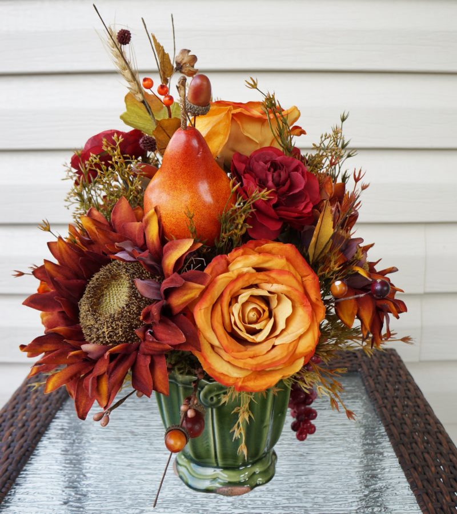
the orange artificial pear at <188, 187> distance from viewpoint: 61.4 centimeters
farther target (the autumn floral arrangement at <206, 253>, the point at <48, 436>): the point at <48, 436>
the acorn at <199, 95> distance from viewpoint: 59.0 centimeters
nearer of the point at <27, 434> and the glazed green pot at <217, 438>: the glazed green pot at <217, 438>
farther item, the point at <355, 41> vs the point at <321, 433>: the point at <355, 41>
